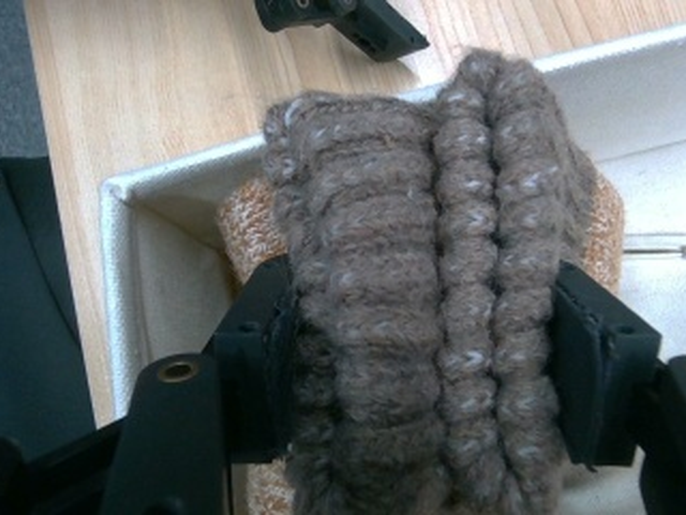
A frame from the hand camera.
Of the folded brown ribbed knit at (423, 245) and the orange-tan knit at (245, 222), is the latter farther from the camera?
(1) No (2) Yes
2

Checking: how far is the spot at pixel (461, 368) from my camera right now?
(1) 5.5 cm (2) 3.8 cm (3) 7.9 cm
3

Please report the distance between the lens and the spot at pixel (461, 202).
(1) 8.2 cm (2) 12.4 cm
1

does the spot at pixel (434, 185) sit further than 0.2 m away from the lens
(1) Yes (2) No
2

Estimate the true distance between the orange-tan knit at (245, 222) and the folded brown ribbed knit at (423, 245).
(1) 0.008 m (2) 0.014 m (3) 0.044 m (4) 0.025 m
3

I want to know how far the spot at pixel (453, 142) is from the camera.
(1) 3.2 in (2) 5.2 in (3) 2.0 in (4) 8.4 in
1

